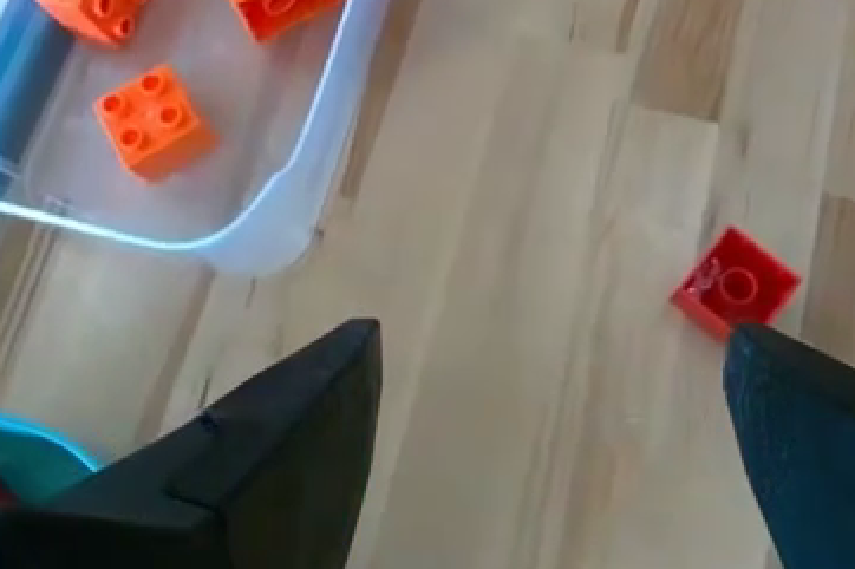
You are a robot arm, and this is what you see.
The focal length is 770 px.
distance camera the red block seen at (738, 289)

around 10.9 in

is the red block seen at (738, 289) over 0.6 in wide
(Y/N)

Y

